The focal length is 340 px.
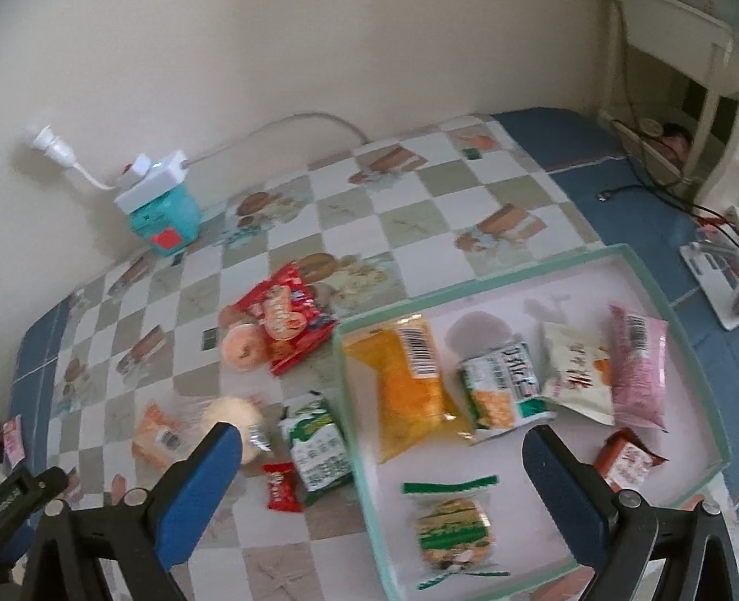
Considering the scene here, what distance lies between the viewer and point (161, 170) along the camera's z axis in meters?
0.345

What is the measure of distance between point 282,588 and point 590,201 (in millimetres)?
501

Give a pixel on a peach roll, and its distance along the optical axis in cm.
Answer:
(242, 346), 28.8 cm

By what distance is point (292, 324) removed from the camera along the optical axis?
0.944 feet

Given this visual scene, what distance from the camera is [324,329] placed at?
0.296 metres

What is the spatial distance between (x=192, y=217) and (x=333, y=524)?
0.435 meters

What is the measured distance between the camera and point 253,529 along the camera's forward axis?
22.1 centimetres

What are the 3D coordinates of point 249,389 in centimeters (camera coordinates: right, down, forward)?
(-11.2, 8.1, 29.3)

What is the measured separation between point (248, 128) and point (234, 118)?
0.025 meters

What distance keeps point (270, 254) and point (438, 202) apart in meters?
0.202

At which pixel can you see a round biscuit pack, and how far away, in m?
[454,530], 0.177 m

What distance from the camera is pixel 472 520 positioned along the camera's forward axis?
0.177 m

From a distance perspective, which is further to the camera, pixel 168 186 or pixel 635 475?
pixel 168 186

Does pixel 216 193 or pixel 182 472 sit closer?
pixel 182 472

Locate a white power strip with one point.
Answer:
[151, 188]

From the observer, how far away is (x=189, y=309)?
0.367m

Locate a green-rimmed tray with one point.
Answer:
(674, 452)

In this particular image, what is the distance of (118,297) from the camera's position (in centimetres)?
42.7

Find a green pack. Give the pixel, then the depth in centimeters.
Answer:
(319, 448), 22.7 centimeters

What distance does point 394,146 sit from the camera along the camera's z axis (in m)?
0.440

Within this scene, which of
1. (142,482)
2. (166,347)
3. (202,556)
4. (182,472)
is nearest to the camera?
(182,472)

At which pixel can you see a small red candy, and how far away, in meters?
(281, 486), 0.225 meters

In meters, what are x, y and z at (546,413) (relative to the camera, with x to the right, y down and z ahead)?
(0.121, 0.076, 0.199)
